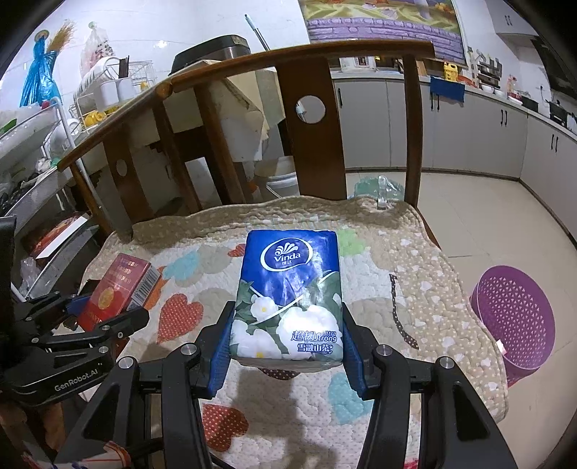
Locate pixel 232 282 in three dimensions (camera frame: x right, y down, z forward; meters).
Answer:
(-0.081, 0.054, 0.345)

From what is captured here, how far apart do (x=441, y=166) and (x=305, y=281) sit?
6.094 feet

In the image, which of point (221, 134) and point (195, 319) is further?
point (221, 134)

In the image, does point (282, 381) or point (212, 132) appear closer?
point (282, 381)

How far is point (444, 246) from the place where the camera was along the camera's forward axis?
0.85 meters

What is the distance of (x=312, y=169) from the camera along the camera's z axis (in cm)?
39.1

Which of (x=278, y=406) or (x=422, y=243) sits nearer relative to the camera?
(x=278, y=406)

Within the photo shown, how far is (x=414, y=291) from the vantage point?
0.858ft

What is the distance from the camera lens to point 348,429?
0.498 feet

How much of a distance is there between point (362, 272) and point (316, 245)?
0.22m

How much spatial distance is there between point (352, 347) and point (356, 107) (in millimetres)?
1569

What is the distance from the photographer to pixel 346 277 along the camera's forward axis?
30.9cm

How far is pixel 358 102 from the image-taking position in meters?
1.19

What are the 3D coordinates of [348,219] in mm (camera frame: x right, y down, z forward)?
(127, -57, 420)

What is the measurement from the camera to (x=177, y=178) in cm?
39.7

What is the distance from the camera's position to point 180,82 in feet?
0.86

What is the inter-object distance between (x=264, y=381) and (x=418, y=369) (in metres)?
0.19
